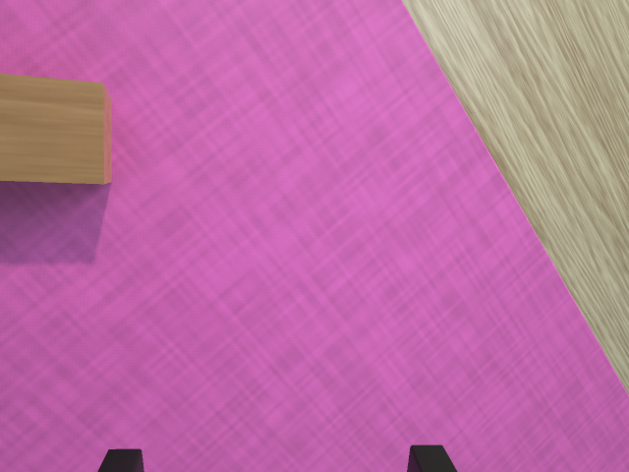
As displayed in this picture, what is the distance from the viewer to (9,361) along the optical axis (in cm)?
17.5

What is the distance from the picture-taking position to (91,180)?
14.6 centimetres

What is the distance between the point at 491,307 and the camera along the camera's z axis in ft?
0.843

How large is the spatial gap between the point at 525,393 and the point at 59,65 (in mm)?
289

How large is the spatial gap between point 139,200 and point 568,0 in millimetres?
1266

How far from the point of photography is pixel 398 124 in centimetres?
22.2

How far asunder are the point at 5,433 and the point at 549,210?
124.4 cm

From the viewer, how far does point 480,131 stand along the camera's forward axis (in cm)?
108.7

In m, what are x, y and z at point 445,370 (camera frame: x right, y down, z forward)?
(0.070, 0.072, 0.252)

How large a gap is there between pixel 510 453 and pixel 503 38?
1.030m

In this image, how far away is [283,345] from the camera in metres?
0.217

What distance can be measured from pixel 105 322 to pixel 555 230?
1232 mm

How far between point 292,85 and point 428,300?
5.02 inches

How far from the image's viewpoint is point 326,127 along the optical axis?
0.210m

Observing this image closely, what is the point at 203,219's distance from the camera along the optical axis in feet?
0.641

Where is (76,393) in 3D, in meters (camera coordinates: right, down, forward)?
(-0.102, 0.067, 0.186)

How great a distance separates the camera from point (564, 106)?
116.1 cm

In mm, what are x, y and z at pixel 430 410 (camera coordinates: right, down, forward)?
(62, 94, 252)
